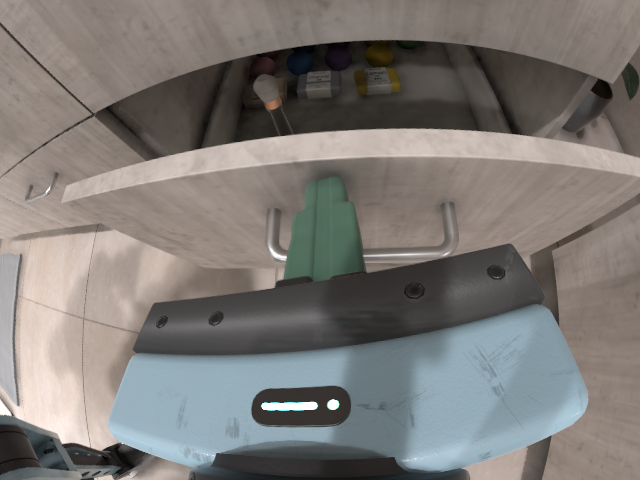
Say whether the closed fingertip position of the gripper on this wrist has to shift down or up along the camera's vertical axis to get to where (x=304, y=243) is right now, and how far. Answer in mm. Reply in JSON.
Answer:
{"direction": "down", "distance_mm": 27}

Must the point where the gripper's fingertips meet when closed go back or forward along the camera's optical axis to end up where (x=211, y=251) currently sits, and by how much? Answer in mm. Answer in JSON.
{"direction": "forward", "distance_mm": 157}

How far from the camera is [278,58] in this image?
0.51 meters

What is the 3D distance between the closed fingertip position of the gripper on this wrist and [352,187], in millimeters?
16

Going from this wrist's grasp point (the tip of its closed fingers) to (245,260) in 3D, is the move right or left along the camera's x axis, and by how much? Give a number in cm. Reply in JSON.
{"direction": "left", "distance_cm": 10.2}

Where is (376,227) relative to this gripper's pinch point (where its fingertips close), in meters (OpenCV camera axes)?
(0.041, 0.015, 0.070)

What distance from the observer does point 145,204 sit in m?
0.18

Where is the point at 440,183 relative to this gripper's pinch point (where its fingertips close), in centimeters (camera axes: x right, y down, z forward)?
(6.5, -0.7, -0.5)

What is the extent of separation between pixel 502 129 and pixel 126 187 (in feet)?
1.43

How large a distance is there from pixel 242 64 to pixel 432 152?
505 mm

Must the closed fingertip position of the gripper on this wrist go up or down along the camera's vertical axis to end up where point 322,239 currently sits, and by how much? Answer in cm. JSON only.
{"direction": "down", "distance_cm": 2.5}

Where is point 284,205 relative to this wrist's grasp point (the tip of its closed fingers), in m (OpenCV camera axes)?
(-0.028, 0.002, 0.031)

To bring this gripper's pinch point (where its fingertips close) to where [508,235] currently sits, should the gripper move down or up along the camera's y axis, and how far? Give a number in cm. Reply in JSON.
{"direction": "down", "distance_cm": 2.1}

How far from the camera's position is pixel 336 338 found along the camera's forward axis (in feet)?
0.18

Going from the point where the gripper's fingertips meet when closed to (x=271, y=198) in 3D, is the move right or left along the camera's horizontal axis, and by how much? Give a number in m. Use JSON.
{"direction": "left", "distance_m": 0.035}

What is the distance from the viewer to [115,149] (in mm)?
251

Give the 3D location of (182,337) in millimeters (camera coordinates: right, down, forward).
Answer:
(-37, 26, 64)

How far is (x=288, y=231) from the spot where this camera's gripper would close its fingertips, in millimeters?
91

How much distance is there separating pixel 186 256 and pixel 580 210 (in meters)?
0.44

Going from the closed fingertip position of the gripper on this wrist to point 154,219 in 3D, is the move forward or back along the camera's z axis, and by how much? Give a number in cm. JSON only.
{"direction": "forward", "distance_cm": 5.5}
